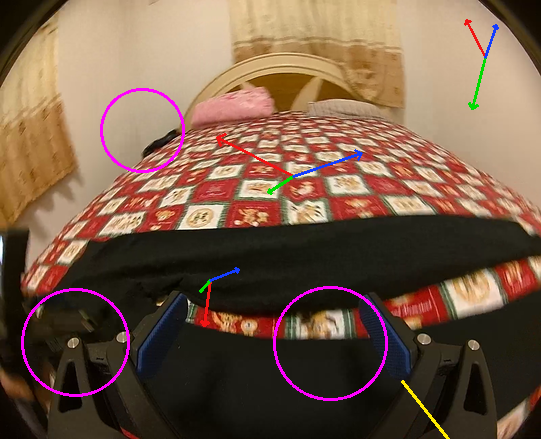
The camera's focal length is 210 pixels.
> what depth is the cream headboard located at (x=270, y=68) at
about 125.6cm
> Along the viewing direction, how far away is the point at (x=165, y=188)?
about 46.9cm
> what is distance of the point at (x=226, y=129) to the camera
about 108.7cm
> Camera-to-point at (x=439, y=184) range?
about 36.8cm
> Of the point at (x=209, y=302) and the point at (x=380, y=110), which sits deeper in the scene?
the point at (x=380, y=110)
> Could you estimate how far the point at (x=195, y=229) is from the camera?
about 30.4cm
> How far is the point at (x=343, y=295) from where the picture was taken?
about 17.4cm
